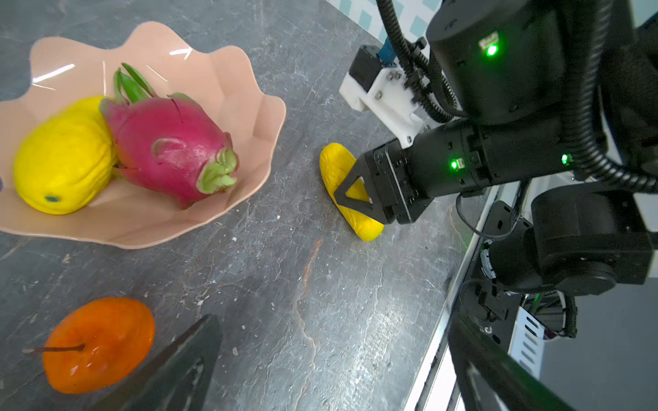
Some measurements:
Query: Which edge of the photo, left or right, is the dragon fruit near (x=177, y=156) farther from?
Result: Right
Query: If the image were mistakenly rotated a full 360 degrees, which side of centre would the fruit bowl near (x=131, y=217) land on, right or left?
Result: Left
